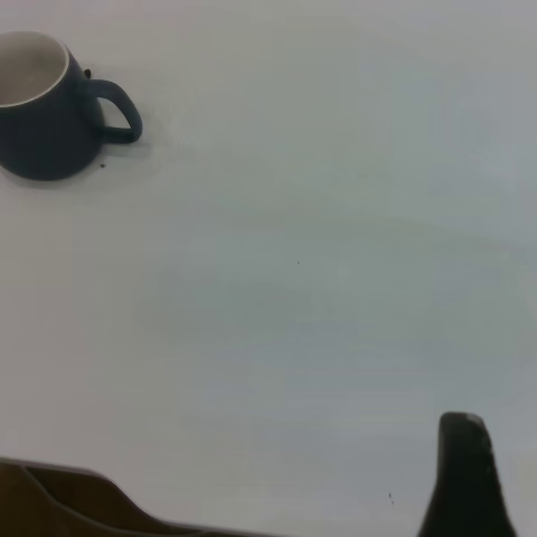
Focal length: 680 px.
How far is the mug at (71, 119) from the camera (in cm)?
55.1
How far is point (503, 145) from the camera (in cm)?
59.1
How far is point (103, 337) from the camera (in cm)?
49.8
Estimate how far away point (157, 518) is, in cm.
43.8
